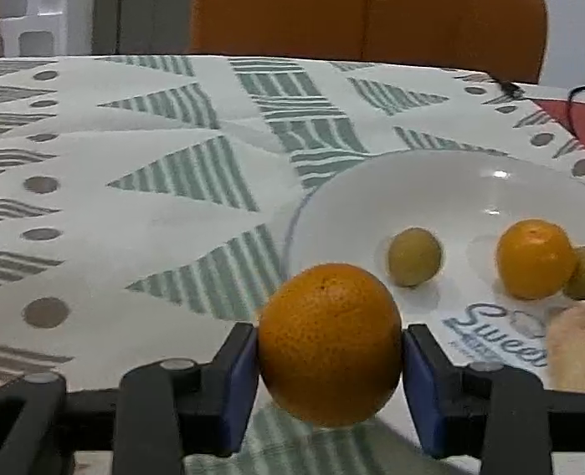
(1) How far off is the point at x=483, y=208 from whoever took this picture (inches)? Tell me briefly.
Solution: Roughly 12.3 inches from the viewpoint.
(2) How far off is the point at x=175, y=320 from whoever took this picture (inches)? Tell me briefly.
Solution: Roughly 9.8 inches from the viewpoint.
(3) How far off is the point at x=312, y=182 from whoever took this picture (inches)? Tell me briefly.
Solution: Roughly 13.5 inches from the viewpoint.
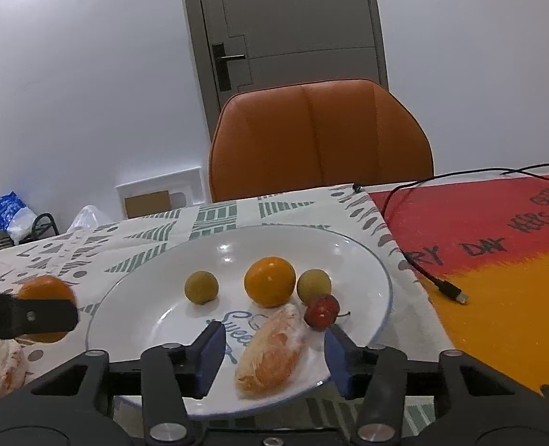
(4) How far off is the point at x=30, y=368 from whoever took this picture (inches)? Tell me briefly.
Solution: Roughly 9.0 inches from the viewpoint.
(5) How far off is the point at x=175, y=204 from whoever took this picture (inches)? Tell me briefly.
Solution: Roughly 68.4 inches from the viewpoint.
(6) How far off is the point at x=391, y=327 from whoever took this picture (inches)? Tell me briefly.
Solution: Roughly 8.6 inches from the viewpoint.
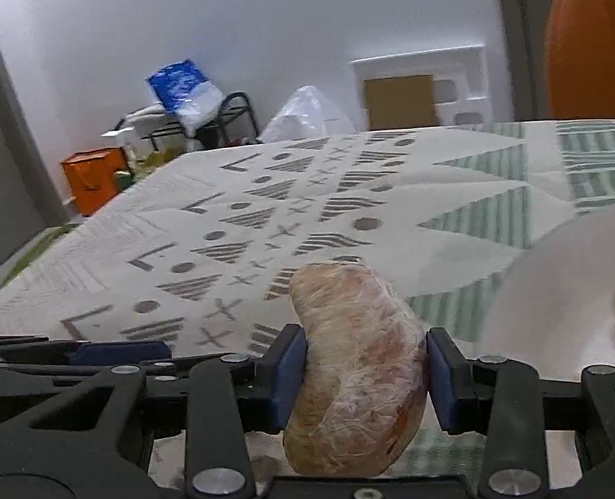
(7) How far off is the point at x=566, y=129 from whoever took this picture (inches)? Tell me briefly.
Solution: Roughly 15.2 inches from the viewpoint.
(8) How far off is the point at x=336, y=299 from whoever took this picture (inches)? Tell me briefly.
Solution: Roughly 5.3 inches from the viewpoint.
(9) How far off is the point at x=149, y=225 from whoever took this picture (inches)? Tell me briefly.
Solution: Roughly 17.9 inches from the viewpoint.
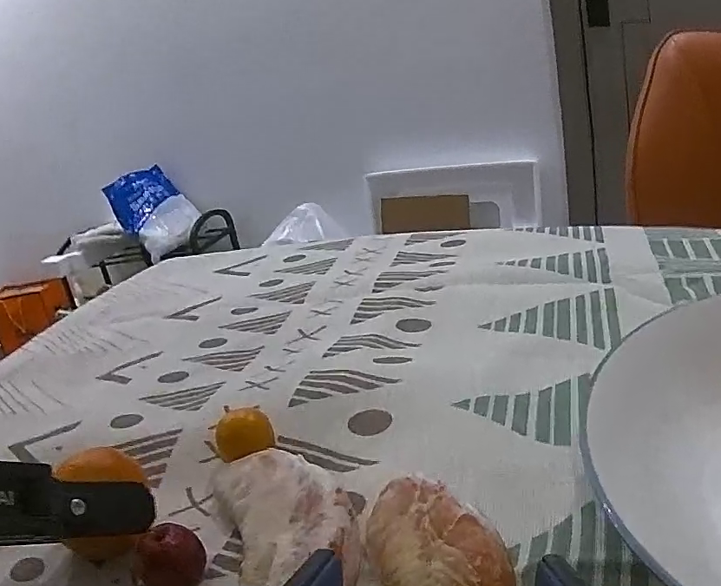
(10) How far off is the point at x=281, y=1 from whoever took this picture (inches)? Tell me briefly.
Solution: Roughly 66.4 inches from the viewpoint.
(11) How far off is the point at x=425, y=520 from whoever took this picture (inches)? Tell me briefly.
Solution: Roughly 7.4 inches from the viewpoint.
(12) How far off is the point at x=532, y=295 from whoever took this picture (inches)? Tell me briefly.
Solution: Roughly 14.1 inches from the viewpoint.
